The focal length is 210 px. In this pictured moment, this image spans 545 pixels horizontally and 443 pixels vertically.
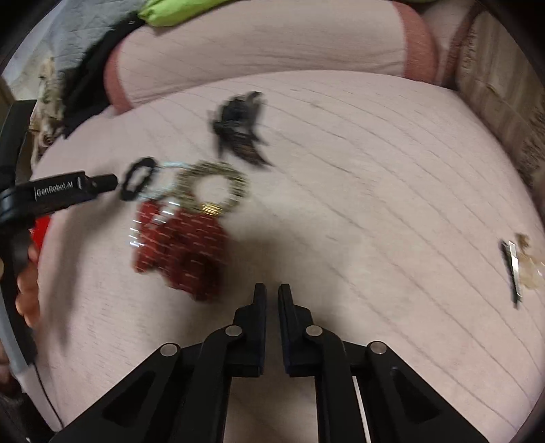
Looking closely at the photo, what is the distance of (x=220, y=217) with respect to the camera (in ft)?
0.522

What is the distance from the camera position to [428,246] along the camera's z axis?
0.121 metres

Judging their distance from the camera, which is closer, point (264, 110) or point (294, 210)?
point (294, 210)

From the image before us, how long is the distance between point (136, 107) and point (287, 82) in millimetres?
348

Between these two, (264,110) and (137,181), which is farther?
(264,110)

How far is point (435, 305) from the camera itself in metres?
0.102

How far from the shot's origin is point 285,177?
0.547 feet

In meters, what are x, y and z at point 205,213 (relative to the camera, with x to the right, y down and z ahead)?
(-0.050, -0.017, 0.159)

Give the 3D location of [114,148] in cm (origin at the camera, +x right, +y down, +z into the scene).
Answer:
(-25.9, -14.5, 25.7)

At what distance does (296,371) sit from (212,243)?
9.7 cm

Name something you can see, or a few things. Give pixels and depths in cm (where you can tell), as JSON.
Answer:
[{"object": "black scrunchie", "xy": [137, 177], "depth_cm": 20.2}, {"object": "comb", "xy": [238, 129], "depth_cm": 16.3}, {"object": "red scrunchie", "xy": [180, 245], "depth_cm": 12.7}, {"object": "leopard scrunchie", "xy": [211, 187], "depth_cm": 17.5}, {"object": "clip", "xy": [514, 268]}]

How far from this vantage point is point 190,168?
191 mm

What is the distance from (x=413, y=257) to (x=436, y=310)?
42 millimetres

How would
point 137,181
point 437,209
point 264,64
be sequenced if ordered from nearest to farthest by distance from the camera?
1. point 437,209
2. point 137,181
3. point 264,64

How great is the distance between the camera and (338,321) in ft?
0.371

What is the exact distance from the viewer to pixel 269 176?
0.170 metres

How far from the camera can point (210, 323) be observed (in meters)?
0.124

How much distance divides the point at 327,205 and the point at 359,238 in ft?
0.110
